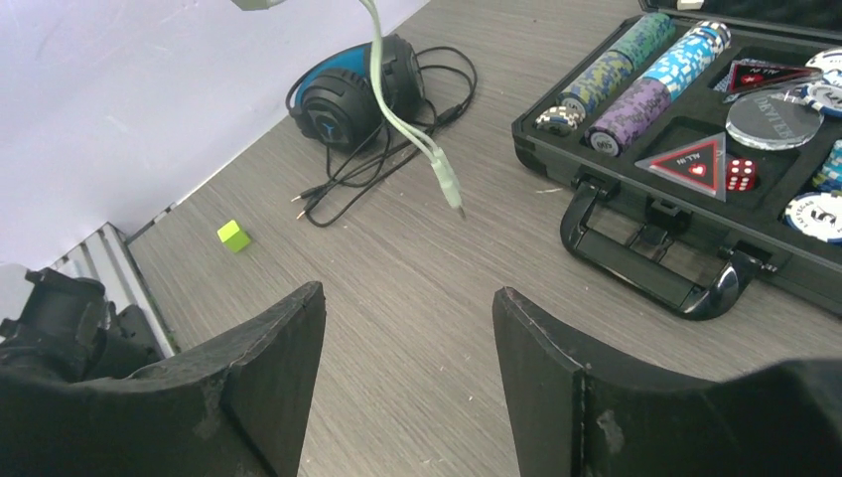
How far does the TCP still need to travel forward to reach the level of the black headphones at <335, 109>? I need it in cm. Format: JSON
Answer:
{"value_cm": 34.5}
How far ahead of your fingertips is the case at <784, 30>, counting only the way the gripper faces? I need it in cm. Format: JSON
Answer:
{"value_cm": 30.3}
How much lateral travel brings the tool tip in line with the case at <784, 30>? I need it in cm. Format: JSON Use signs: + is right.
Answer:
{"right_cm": 33.0}
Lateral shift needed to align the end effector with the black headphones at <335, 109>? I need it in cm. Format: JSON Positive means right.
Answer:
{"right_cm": -8.7}
